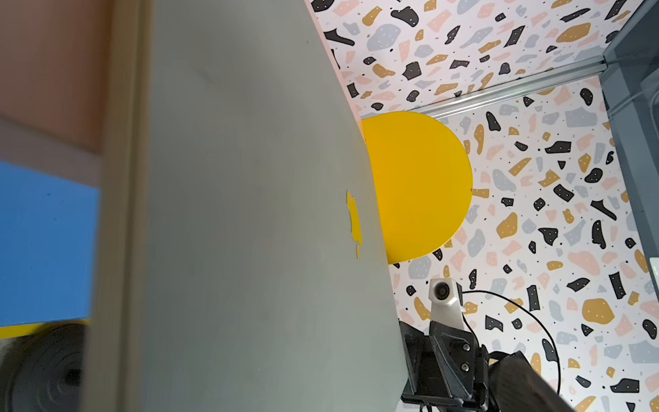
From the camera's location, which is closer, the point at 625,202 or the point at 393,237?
the point at 393,237

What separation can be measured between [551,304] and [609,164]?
0.313 m

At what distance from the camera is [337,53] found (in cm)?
54.6

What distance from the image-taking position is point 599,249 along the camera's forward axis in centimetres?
65.1

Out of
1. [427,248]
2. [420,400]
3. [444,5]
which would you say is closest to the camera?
[420,400]

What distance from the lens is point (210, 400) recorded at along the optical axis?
65 mm

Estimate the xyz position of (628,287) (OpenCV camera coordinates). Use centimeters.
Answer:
(62.1, 15.9, 62.9)

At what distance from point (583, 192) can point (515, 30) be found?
36.9 cm

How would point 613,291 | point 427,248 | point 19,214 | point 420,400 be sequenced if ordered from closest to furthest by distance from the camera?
1. point 19,214
2. point 420,400
3. point 427,248
4. point 613,291

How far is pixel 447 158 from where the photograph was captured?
43.1 centimetres

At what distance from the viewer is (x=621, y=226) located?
0.641 m

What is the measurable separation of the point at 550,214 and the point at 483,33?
40.0 cm

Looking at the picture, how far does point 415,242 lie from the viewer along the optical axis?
1.380 ft

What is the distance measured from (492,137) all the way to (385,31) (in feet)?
1.278

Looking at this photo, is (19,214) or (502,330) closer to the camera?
(19,214)

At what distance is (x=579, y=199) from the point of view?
67.0cm

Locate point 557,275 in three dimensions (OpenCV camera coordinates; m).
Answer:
(0.493, 0.142, 0.675)

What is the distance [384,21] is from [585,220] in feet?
1.907

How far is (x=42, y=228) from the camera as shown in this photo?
0.323 m

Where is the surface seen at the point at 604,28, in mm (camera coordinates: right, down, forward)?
(526, -318, 565)

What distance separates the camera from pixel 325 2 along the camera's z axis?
43.2cm

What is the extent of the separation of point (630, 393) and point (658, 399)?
0.163 feet

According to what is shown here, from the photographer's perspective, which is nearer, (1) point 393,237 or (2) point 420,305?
(1) point 393,237
